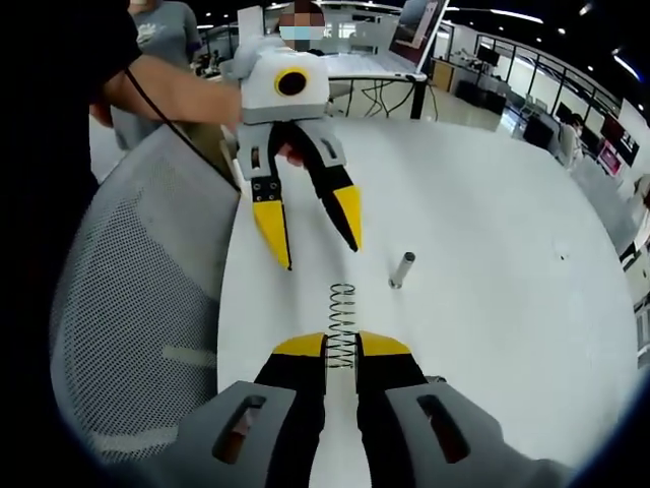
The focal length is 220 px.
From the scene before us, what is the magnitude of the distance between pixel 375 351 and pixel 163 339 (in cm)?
21.8

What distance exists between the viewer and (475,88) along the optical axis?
10.391ft

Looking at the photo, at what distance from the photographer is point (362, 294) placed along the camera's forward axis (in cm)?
22.7

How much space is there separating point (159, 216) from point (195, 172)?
87 millimetres

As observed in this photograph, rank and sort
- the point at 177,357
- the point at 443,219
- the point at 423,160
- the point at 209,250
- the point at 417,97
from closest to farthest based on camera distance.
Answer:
the point at 177,357
the point at 209,250
the point at 443,219
the point at 423,160
the point at 417,97

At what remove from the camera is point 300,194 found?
320 millimetres

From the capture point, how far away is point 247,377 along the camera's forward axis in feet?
0.552

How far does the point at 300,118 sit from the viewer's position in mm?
169

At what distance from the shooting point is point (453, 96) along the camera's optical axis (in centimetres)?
369.3

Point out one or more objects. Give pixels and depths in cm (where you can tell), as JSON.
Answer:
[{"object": "spring", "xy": [342, 320], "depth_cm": 20.8}, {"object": "grey mesh chair", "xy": [133, 306]}]

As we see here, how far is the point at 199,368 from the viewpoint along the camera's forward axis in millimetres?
175

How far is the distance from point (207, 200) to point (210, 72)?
2277mm

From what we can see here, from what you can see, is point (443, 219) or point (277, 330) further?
point (443, 219)

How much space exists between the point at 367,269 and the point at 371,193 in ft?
0.433

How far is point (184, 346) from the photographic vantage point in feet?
0.565

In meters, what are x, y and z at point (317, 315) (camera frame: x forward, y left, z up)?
(0.212, 0.018, -0.080)

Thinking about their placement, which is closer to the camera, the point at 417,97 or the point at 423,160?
the point at 423,160

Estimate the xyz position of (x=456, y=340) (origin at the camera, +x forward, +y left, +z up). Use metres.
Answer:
(0.189, -0.132, -0.111)
